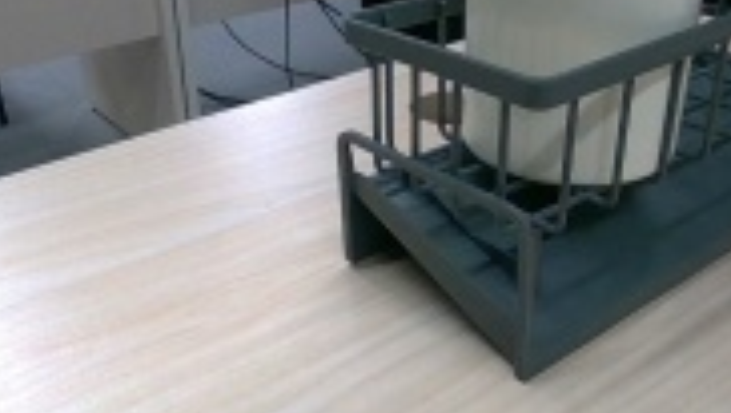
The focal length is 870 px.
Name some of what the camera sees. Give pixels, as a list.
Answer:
- basket (628, 202)

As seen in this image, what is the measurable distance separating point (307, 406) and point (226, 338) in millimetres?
47

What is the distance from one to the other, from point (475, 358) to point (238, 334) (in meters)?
0.085

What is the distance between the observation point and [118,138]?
207.2 centimetres

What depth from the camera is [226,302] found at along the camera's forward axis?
13.20 inches

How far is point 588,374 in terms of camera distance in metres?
0.296

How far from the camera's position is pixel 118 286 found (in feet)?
1.134

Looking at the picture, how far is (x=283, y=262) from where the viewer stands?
0.360 meters

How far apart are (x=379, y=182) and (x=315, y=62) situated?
2103 millimetres

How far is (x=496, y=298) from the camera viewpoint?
0.294 metres

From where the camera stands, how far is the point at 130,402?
11.21 inches

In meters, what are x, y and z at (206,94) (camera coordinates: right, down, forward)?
(-0.408, -0.288, 2.206)

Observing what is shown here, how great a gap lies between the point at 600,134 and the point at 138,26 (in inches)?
58.80

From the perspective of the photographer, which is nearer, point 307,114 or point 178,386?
point 178,386

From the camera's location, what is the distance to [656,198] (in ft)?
1.169

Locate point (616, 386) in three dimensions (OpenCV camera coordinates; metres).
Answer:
(0.081, 0.058, 0.291)

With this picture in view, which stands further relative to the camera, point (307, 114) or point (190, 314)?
point (307, 114)

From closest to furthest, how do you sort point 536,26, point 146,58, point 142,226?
1. point 536,26
2. point 142,226
3. point 146,58
